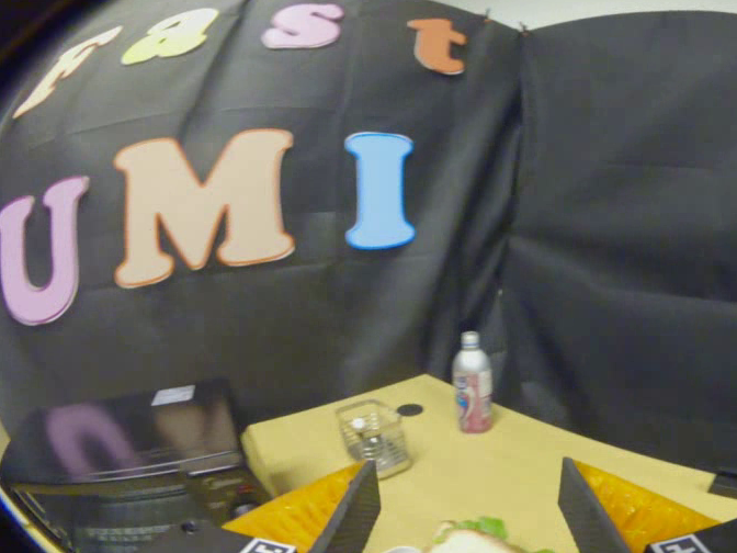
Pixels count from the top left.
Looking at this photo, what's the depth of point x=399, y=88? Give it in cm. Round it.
Depth: 82 centimetres.
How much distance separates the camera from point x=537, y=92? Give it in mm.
Depth: 874 millimetres.
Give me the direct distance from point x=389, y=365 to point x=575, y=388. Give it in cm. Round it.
I'd say 51 centimetres.
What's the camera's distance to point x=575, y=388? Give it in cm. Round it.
Around 80 centimetres.
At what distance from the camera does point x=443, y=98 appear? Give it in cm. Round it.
Maybe 88 centimetres.
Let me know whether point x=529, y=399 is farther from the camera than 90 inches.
no
